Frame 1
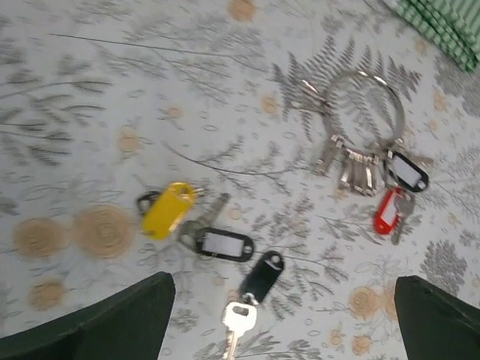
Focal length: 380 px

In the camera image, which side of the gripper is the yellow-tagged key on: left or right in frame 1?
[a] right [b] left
b
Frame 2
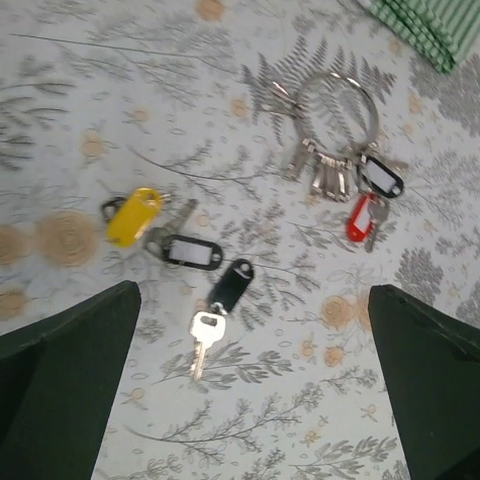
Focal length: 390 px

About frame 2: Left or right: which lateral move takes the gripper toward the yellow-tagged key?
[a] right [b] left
b
